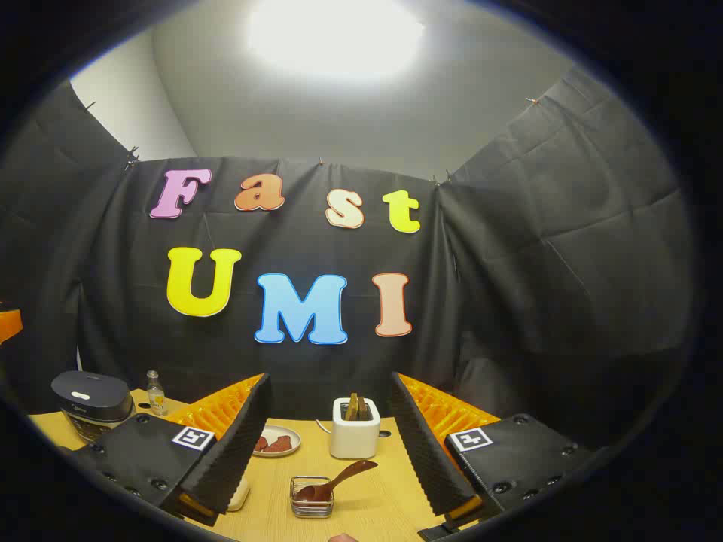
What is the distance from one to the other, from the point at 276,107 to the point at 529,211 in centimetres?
269.1

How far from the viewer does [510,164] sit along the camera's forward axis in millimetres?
795

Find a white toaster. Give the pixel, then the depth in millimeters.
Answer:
[355, 436], 489 millimeters

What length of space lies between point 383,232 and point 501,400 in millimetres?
994

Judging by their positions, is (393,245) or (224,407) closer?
(224,407)

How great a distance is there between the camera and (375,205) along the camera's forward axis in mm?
1217

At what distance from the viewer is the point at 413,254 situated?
1163mm

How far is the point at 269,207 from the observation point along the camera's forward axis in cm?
105.5

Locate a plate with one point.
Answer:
[277,443]

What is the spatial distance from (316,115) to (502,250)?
2508 millimetres

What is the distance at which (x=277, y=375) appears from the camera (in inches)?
32.68

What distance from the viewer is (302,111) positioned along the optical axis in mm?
2075

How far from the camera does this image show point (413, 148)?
8.409 ft

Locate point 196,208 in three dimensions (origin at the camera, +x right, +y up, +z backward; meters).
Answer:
(-0.802, 0.365, -0.951)

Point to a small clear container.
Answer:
(311, 498)

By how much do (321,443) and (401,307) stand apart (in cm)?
70.3

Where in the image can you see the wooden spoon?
(335, 482)

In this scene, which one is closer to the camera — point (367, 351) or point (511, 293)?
point (511, 293)

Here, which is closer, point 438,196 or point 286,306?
point 286,306

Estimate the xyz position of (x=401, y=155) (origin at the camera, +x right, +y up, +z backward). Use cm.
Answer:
(53.9, 165.5, -270.9)

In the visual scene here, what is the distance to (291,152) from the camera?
273.8 cm
